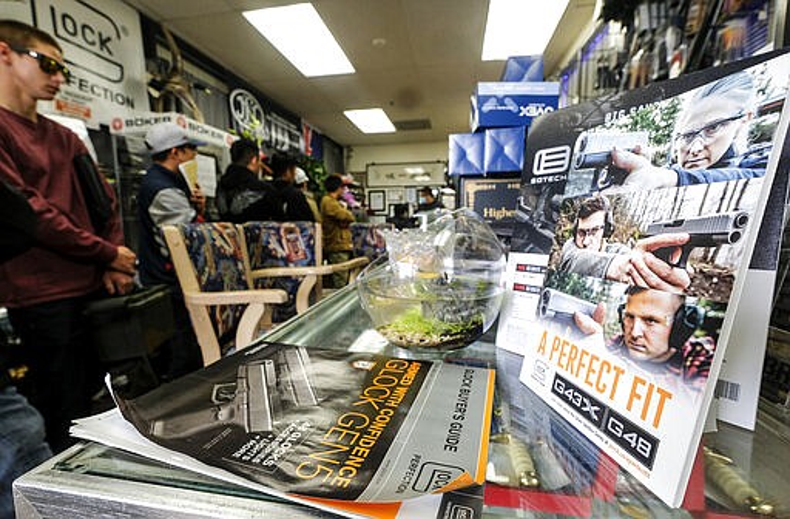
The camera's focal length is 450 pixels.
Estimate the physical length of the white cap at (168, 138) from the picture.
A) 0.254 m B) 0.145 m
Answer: A
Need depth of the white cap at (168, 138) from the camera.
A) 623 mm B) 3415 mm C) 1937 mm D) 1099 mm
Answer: C
